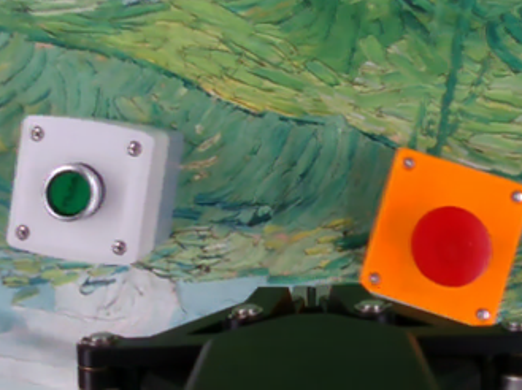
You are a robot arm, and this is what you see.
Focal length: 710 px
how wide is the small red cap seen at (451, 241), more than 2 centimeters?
yep

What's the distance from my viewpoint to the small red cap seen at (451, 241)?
about 36 centimeters

